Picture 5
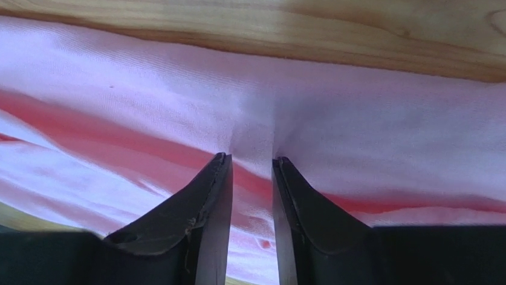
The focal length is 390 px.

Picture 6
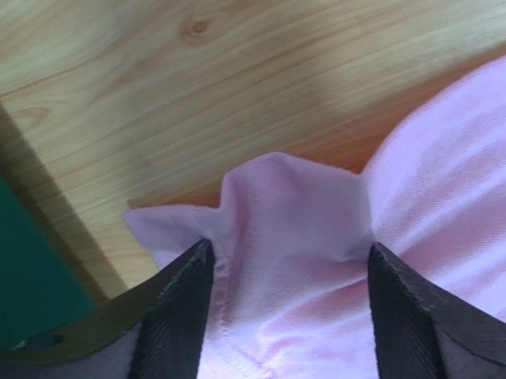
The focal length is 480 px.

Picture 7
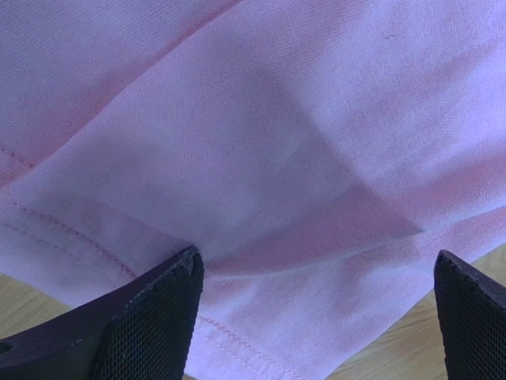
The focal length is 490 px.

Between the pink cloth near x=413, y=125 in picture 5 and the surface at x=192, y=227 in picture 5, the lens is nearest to the surface at x=192, y=227 in picture 5.
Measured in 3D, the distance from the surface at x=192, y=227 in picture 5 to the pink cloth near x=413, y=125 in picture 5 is 7.9 cm.
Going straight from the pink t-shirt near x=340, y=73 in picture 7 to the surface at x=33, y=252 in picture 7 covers 9.4 cm.
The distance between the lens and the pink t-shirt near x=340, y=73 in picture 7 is 11.8 cm.
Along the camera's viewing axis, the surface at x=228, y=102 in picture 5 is 14.0 cm out.
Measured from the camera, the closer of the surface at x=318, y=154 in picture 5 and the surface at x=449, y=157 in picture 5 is the surface at x=449, y=157 in picture 5.
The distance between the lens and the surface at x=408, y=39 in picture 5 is 10.4 cm.
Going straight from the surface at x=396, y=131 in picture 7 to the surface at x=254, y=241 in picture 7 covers 5.2 cm.
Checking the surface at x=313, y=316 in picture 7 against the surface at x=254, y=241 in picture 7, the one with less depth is the surface at x=254, y=241 in picture 7.
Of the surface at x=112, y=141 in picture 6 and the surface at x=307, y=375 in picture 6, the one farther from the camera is the surface at x=307, y=375 in picture 6.
